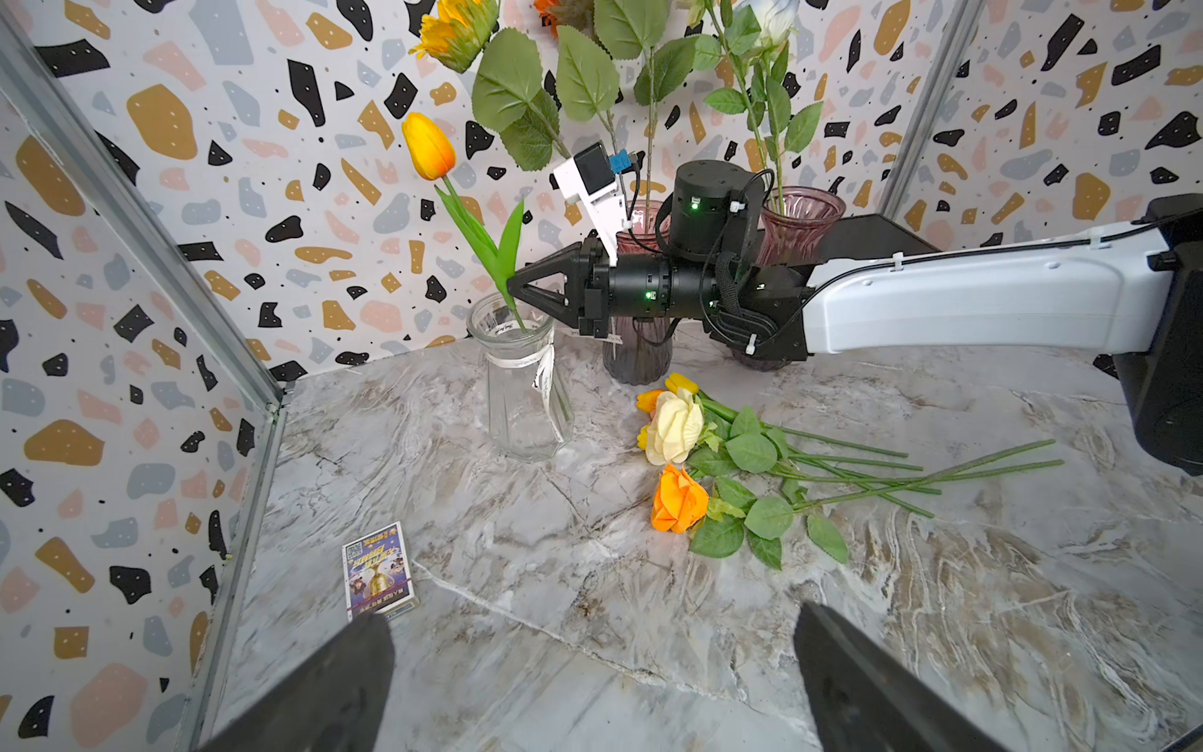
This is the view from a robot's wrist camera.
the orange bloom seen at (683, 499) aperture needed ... 53 mm
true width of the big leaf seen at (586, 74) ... 66 mm
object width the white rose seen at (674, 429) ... 56 mm
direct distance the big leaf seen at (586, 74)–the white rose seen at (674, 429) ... 374 mm
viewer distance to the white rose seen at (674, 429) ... 463 mm
